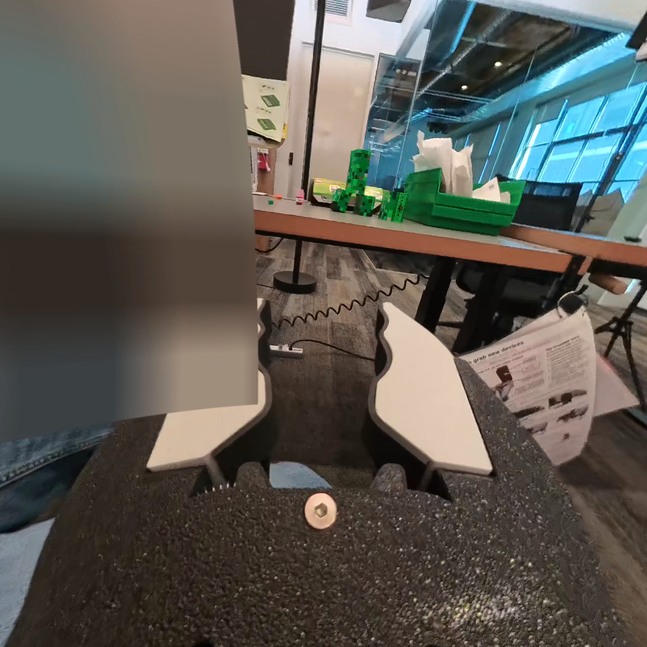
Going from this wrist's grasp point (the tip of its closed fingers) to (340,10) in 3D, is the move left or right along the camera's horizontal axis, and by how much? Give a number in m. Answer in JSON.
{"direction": "right", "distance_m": 0.207}

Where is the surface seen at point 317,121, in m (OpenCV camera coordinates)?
(-0.086, -2.782, 3.738)

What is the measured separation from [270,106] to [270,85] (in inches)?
2.61

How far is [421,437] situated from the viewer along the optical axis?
6.6 cm

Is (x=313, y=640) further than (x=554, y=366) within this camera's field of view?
No

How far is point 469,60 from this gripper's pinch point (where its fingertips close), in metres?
6.099

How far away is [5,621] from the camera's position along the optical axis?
0.169 m

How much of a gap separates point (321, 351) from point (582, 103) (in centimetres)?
624.4

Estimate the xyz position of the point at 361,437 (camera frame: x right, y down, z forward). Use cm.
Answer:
(13.6, 41.3, 98.3)

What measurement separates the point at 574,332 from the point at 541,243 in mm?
241

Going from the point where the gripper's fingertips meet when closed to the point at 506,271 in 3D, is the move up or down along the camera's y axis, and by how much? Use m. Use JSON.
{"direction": "up", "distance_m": 0.144}

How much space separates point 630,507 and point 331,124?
451.6 cm

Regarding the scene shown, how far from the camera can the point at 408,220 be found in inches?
32.12

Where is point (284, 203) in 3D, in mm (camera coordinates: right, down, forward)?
(-100, -310, 701)

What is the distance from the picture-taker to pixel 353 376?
1.308 metres

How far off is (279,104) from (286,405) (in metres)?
1.058

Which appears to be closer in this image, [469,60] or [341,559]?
[341,559]

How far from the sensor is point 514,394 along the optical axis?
20.51 inches

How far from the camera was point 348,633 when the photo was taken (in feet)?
0.122

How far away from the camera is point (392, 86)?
3.828 m

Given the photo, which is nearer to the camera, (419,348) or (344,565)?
(344,565)

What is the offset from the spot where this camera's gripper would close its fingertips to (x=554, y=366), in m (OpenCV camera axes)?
(0.432, 0.091, 0.364)

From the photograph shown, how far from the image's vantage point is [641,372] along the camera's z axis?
5.866ft

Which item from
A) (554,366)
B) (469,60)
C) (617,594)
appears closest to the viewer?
(554,366)

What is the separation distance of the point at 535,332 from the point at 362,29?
458.8 centimetres

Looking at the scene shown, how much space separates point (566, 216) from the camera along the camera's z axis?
1524 mm

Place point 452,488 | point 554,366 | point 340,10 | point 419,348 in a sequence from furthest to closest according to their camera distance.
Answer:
point 340,10 → point 554,366 → point 419,348 → point 452,488
